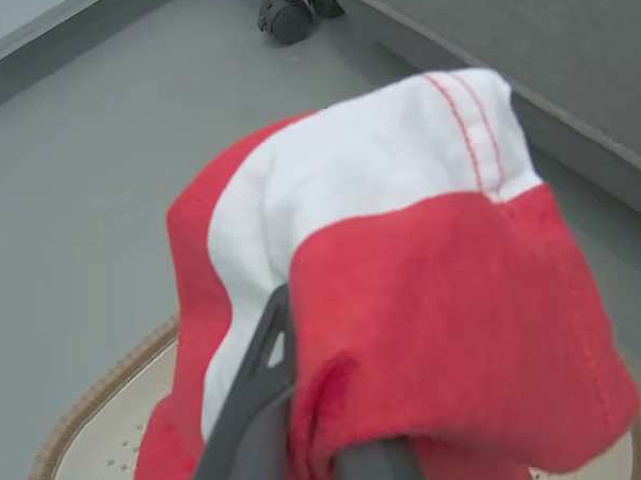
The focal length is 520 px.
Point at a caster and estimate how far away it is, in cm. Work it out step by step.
Position in the image: (286, 14)
Edge pixels: (259, 14), (311, 29)
Size in pixels = sqrt((311 - 259)^2 + (29 - 14)^2) = 54 px
Real size ≈ 6.5 cm
Distance from the camera = focal length * real size / size in pixels = 520 * 6.5 / 54 = 62.6 cm
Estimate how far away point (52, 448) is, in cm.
27.2
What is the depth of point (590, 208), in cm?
47.3
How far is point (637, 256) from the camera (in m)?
0.45
